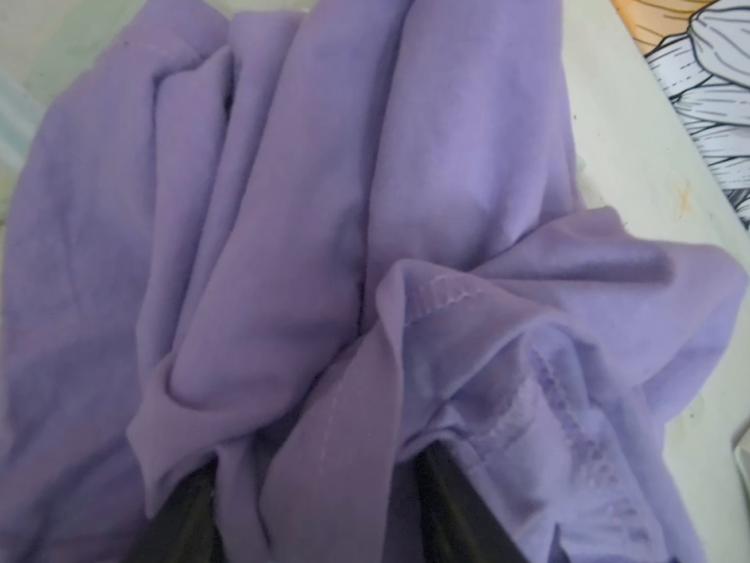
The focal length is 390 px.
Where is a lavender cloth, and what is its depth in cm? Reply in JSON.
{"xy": [317, 276], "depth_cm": 9.1}
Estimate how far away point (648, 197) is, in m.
0.263
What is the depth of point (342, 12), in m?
0.094
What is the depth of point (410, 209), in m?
0.094
